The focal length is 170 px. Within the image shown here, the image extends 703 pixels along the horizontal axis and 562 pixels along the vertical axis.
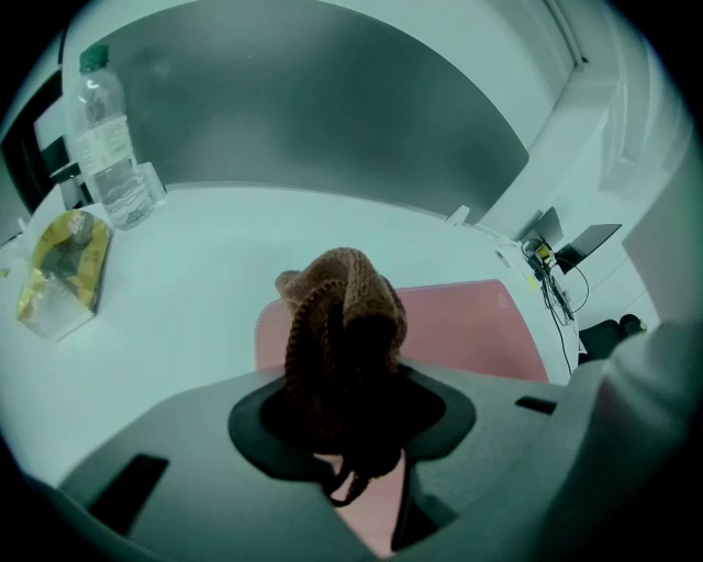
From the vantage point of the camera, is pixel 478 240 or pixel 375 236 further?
pixel 478 240

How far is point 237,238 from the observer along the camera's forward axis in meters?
0.153

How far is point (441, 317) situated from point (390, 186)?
0.728ft

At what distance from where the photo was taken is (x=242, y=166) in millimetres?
172

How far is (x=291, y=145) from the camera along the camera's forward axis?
0.170m

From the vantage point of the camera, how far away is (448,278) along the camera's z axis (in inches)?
8.91

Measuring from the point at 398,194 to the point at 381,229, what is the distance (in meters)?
0.096

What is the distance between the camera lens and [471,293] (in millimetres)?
225

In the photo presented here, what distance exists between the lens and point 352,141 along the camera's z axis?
0.182m

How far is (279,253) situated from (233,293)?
6.0 cm

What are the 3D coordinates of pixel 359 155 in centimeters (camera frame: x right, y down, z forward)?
(1.2, -17.7, 20.2)

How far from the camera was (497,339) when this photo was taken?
0.188 metres

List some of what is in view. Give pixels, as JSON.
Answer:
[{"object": "bunched brown knit cloth", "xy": [342, 314]}, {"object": "water bottle", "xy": [108, 137]}, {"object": "yellow snack bag", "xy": [64, 270]}]

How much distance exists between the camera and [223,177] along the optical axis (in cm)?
17.4

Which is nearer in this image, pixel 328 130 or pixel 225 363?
pixel 225 363

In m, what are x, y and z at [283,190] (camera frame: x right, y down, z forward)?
(-0.101, -0.135, 0.222)

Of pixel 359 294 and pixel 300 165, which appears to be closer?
pixel 359 294

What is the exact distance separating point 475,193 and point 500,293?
0.223 meters
